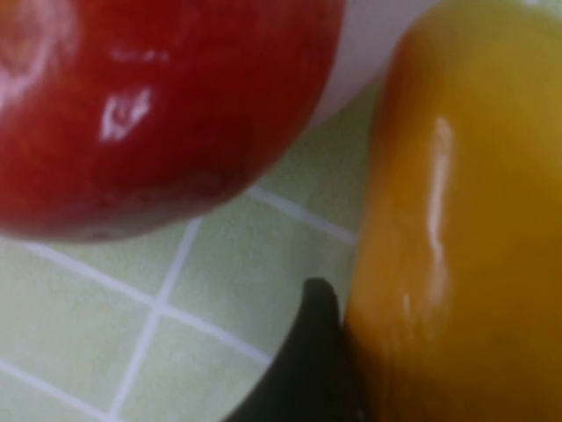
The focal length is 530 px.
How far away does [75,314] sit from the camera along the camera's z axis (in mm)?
148

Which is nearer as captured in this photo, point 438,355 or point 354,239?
point 438,355

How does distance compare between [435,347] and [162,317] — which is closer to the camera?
[435,347]

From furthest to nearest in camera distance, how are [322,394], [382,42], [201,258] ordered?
[201,258]
[382,42]
[322,394]

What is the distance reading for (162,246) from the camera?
0.140 meters

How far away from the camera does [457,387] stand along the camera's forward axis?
3.25 inches

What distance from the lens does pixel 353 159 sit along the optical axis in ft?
0.417

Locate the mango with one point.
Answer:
[464,221]

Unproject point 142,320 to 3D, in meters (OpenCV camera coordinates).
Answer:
(-0.036, 0.028, 0.145)

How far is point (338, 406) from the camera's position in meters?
0.074

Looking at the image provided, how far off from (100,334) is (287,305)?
0.054 meters

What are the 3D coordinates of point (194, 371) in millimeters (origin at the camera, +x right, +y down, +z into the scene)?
(-22, 43, 147)

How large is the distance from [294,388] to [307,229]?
59mm

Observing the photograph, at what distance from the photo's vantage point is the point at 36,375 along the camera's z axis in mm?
154

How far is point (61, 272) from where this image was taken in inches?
5.73

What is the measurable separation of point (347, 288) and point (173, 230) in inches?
1.87

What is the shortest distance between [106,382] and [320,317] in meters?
0.082

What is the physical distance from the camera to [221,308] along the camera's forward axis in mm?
141

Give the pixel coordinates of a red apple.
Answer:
(149, 105)
